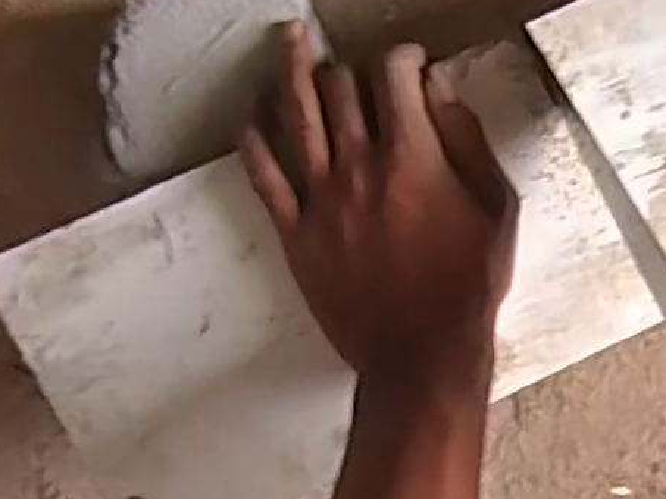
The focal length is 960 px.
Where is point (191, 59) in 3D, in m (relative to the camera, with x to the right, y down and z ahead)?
(-0.058, -0.083, 0.437)

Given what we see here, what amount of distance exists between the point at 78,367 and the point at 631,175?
0.250 metres

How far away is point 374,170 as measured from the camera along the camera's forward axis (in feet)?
1.284

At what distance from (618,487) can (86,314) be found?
28.7cm

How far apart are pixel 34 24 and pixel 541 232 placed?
267mm

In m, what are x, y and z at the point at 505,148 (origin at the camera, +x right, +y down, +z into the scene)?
(0.076, -0.044, 0.419)

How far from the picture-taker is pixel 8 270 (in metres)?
0.442

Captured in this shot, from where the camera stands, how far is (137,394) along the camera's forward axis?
1.463ft

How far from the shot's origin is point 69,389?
0.448 meters

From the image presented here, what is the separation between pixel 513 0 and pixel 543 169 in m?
0.121

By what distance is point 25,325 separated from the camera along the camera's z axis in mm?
446

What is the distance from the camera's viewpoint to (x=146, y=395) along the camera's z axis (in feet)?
1.463

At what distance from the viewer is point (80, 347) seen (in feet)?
1.452

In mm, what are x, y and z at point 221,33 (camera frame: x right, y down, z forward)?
(-46, -95, 435)

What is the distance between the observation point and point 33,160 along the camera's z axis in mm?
516

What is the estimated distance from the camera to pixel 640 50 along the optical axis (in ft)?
1.326

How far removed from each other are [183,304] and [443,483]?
0.161 m
